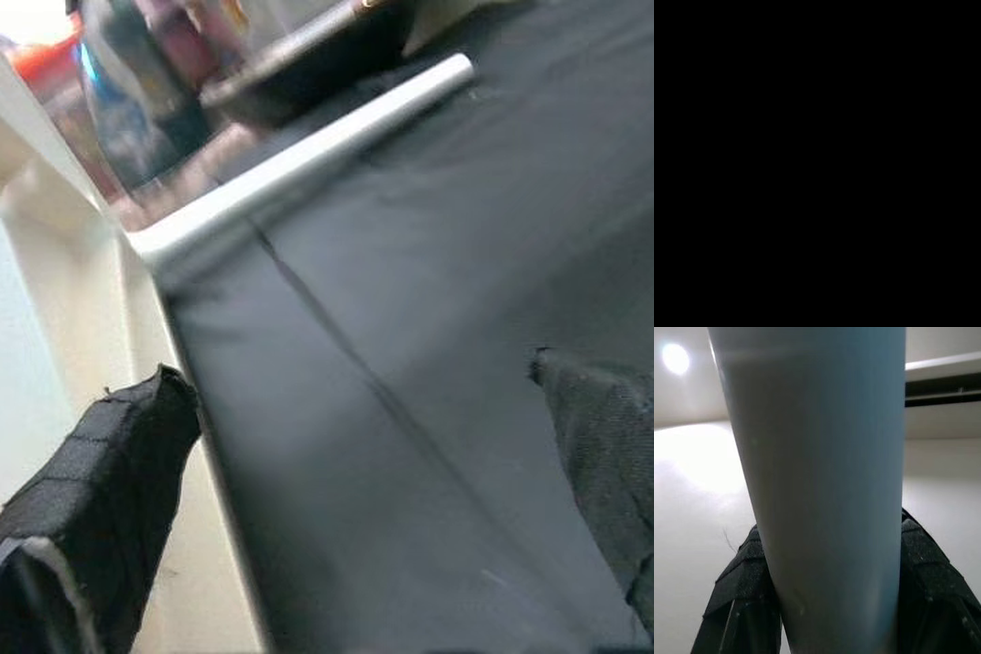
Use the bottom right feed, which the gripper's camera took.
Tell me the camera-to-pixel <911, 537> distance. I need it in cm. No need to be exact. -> 7cm, roughly.
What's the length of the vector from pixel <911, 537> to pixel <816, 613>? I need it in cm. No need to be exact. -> Looks like 3cm.
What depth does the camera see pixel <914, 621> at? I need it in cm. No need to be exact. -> Approximately 6cm.
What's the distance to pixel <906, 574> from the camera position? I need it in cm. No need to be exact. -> Depth: 7cm.
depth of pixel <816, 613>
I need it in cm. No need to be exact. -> Somewhere near 6cm.
